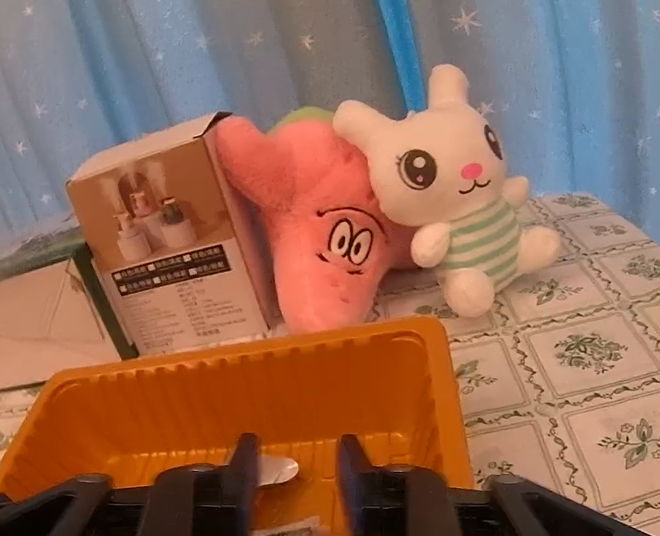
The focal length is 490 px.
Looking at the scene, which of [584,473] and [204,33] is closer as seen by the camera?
[584,473]

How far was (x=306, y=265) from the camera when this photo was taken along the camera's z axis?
1.289ft

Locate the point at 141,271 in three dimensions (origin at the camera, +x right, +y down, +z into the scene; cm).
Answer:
(-16.6, 0.1, 41.7)

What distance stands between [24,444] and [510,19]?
0.596 metres

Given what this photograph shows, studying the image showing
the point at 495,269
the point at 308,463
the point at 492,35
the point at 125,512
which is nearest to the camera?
the point at 125,512

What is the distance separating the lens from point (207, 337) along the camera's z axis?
44.7cm

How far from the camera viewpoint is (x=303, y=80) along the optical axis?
562mm

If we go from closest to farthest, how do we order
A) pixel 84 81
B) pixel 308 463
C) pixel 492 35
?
pixel 308 463 < pixel 492 35 < pixel 84 81

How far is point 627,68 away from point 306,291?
0.505m

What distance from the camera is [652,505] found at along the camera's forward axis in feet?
0.656

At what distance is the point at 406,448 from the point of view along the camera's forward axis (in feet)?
0.904

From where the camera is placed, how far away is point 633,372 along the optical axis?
285 mm

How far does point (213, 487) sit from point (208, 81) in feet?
2.143

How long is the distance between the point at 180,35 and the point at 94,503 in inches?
26.44

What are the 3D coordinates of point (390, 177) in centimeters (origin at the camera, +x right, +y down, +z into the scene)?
(4.5, -6.8, 36.7)

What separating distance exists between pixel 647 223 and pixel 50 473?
2.427 feet

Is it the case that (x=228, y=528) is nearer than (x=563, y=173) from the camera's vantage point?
Yes

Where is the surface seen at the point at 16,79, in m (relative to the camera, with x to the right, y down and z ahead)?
(-0.510, -0.334, 0.669)

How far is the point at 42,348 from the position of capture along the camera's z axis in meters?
0.428

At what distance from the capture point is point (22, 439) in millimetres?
263

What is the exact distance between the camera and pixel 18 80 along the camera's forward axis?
670 millimetres

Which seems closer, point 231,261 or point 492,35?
point 231,261

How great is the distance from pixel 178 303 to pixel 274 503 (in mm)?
223
